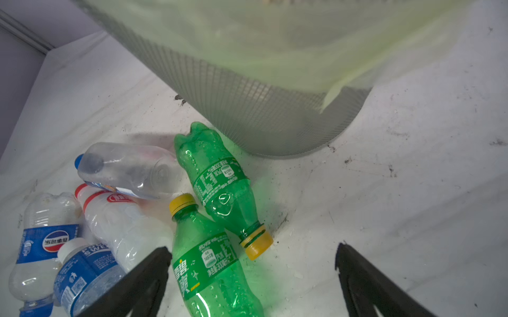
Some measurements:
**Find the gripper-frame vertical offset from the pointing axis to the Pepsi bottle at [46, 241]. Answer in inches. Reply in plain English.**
The TCP, moving up or down in the gripper's own frame to center on the Pepsi bottle at [46, 241], needs to go 4.9 in down.

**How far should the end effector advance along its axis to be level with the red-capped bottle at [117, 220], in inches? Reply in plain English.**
The along-axis distance from the fingertips to the red-capped bottle at [117, 220] works out to 3.7 in.

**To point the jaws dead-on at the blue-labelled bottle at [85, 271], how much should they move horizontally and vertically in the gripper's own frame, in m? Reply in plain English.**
The sideways and vertical offset from the gripper's axis to the blue-labelled bottle at [85, 271] is 0.188 m to the left and 0.112 m down.

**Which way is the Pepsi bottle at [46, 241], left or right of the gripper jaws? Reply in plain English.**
To bring the tool in line with the Pepsi bottle at [46, 241], nudge it left.

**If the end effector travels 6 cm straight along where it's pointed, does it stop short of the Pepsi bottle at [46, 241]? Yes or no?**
yes

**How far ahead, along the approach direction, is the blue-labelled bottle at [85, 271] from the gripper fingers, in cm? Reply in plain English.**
The blue-labelled bottle at [85, 271] lies ahead of the gripper tips, along the gripper axis, by 6.0 cm.

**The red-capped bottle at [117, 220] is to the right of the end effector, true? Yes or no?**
no

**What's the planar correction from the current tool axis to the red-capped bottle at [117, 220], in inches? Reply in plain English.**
In the gripper's own frame, pointing the fingers straight at the red-capped bottle at [117, 220] calls for a shift of 6.4 in to the left and 2.9 in down.

